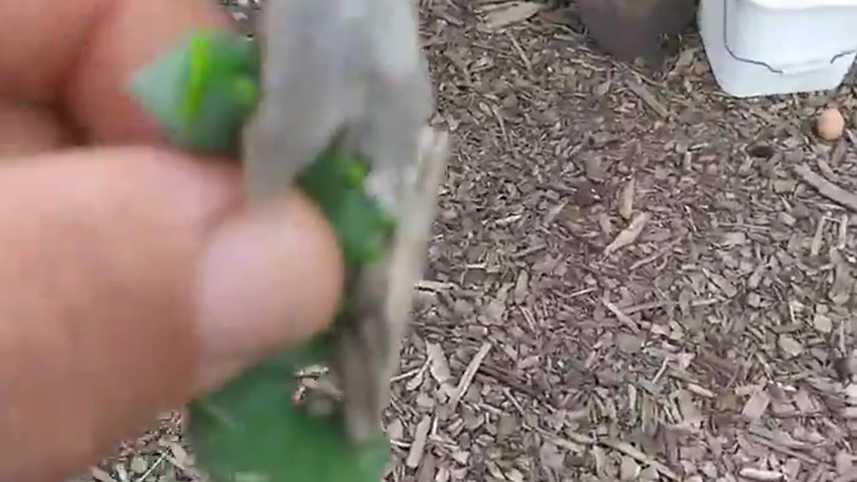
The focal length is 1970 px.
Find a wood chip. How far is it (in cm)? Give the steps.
Position in the image: (469, 375)
Endpoints: (449, 412), (487, 342)
Apparent size = sqrt((487 - 449)^2 + (412 - 342)^2) = 80 px
Physical size ≈ 7.0 cm
Distance = focal length * physical size / apparent size = 1970 * 7.0 / 80 = 172.4 cm
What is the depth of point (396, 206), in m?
0.908
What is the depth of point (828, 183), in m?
1.888
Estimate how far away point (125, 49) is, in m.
1.082
